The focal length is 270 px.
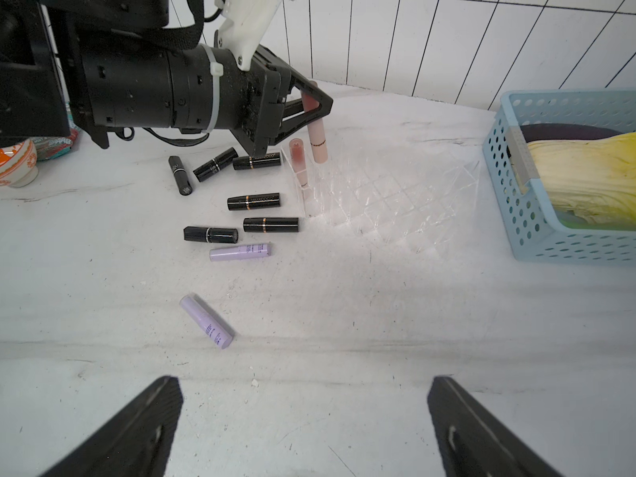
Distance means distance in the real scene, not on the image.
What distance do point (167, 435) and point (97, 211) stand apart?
18.66 inches

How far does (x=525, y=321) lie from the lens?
320 mm

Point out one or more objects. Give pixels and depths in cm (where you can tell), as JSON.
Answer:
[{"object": "cabbage", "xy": [614, 173], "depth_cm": 31.9}, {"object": "desk", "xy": [346, 330], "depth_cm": 32.1}, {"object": "pinkish gloss tube", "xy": [317, 142]}, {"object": "clear organizer", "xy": [388, 194]}, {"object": "light-blue basket", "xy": [524, 214], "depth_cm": 33.1}]

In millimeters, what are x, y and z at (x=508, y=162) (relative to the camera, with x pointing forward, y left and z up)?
(365, -250, 93)

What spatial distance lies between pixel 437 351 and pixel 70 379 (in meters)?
0.434

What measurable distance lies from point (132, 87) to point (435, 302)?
350 mm

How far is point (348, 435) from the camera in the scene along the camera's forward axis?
272 millimetres

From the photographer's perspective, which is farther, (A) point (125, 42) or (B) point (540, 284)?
(B) point (540, 284)

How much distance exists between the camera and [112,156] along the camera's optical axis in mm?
482

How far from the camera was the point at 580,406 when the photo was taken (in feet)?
0.920

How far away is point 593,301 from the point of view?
1.079ft

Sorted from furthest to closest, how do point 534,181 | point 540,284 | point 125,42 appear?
point 540,284, point 534,181, point 125,42

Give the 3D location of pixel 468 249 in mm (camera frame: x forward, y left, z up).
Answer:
(365, -199, -14)

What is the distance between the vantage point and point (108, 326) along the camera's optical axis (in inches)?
13.09

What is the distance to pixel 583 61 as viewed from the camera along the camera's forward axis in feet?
1.338

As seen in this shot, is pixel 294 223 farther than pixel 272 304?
Yes

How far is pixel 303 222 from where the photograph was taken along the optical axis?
1.299 feet

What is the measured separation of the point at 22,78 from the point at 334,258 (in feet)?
1.022
